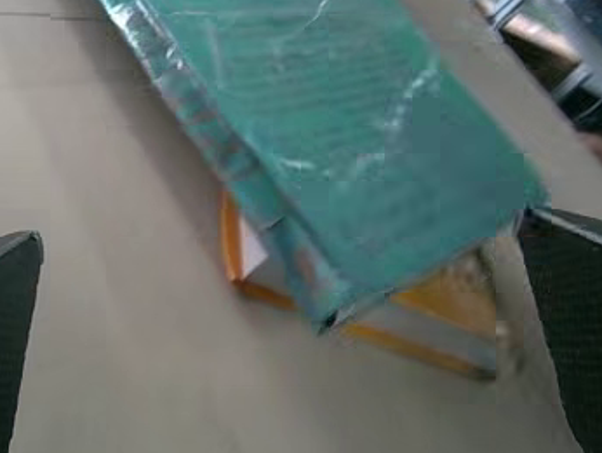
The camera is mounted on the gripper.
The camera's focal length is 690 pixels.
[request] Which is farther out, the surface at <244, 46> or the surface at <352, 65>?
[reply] The surface at <352, 65>.
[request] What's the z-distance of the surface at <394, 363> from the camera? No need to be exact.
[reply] ~11 in.
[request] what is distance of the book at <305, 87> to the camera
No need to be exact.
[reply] ~11 in.
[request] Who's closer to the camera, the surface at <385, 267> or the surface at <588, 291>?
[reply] The surface at <588, 291>.
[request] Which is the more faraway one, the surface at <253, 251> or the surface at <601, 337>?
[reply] The surface at <253, 251>.
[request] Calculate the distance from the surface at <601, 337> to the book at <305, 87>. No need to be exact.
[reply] ~8 in.
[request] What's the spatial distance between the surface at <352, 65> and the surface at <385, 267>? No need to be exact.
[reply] ~4 in.
